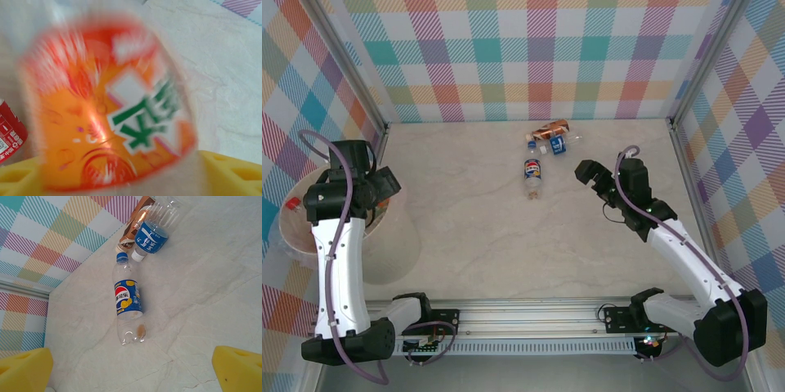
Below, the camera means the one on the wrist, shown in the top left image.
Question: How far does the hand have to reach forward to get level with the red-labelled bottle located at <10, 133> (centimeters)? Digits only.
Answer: 6.4

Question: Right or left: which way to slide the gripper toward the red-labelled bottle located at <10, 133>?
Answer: left

